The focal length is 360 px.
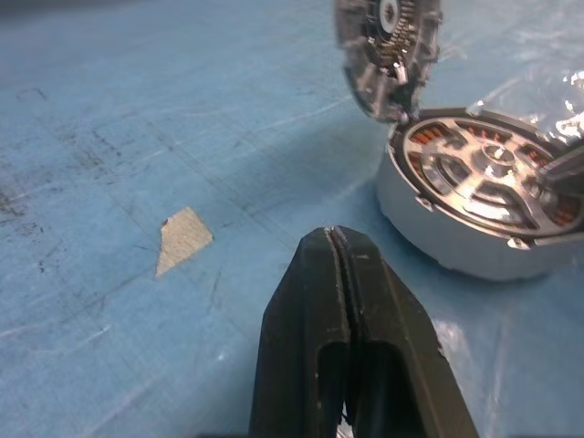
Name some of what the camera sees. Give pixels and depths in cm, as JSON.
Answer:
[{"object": "spoked rotor", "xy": [487, 178], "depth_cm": 15.5}]

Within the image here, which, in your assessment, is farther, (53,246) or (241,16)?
(241,16)

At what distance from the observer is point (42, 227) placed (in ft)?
0.509

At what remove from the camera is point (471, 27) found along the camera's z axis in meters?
0.368

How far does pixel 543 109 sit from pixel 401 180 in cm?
19.0

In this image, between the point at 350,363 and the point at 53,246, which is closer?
the point at 350,363

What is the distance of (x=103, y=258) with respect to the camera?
0.147m

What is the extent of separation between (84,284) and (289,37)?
267mm

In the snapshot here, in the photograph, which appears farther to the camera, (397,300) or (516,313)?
(516,313)

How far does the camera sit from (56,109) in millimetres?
217

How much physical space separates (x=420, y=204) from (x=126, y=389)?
12.4 cm

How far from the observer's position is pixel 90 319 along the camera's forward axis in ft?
0.422

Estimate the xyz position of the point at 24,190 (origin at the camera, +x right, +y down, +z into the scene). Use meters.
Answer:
(-0.128, -0.014, 0.170)

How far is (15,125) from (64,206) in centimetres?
8.2

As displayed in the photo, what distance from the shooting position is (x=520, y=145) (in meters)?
0.177

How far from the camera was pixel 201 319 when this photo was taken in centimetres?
13.2

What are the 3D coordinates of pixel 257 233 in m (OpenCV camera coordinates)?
(-0.015, 0.006, 0.162)

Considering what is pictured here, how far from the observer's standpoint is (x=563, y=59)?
0.329 metres
